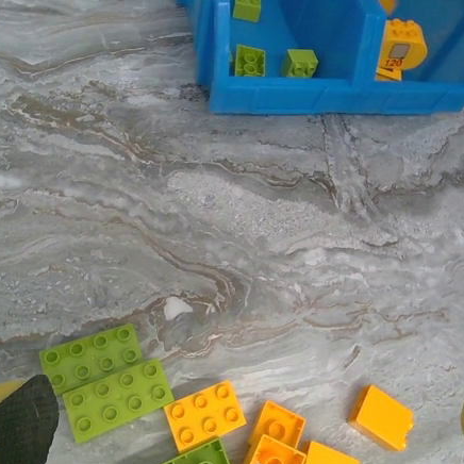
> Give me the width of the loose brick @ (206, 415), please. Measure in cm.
My estimate is 3.0 cm.
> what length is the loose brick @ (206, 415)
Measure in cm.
Maybe 4.8 cm.
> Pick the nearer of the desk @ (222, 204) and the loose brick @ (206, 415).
It looks like the loose brick is nearer.
